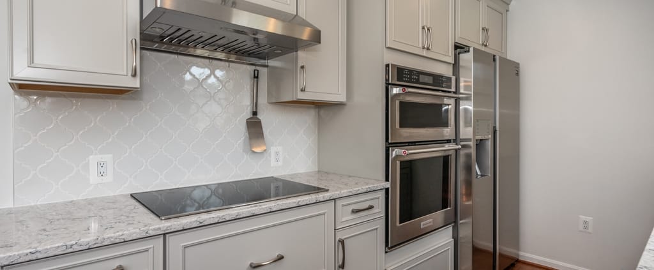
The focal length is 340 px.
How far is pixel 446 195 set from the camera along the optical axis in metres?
2.22

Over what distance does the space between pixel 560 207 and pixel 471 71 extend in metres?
1.42

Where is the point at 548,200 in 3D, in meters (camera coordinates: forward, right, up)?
(2.78, 1.83, -0.54)

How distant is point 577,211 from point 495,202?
0.69 metres

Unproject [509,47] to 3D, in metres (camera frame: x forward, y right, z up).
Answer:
(2.98, 1.62, 0.77)

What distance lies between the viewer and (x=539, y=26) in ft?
9.21

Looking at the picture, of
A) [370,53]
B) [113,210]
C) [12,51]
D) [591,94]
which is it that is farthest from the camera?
[591,94]

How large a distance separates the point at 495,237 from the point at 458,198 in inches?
25.0

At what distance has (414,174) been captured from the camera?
2010mm

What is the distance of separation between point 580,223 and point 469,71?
154 cm

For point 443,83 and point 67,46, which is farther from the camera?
point 443,83

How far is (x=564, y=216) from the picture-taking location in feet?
8.89

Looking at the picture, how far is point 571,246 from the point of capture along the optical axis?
268 centimetres

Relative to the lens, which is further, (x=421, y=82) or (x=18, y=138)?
(x=421, y=82)

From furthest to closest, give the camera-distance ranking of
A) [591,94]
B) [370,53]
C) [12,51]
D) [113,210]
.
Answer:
[591,94] > [370,53] > [113,210] > [12,51]

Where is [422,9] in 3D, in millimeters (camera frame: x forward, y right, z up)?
(2082, 590, 773)

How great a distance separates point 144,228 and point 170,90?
0.83m

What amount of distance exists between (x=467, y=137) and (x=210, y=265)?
1.82 meters

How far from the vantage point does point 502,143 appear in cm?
262

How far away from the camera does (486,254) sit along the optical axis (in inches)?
98.1

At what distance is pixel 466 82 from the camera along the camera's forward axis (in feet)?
7.56

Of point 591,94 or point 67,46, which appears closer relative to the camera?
point 67,46

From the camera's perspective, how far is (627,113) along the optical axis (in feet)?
7.91
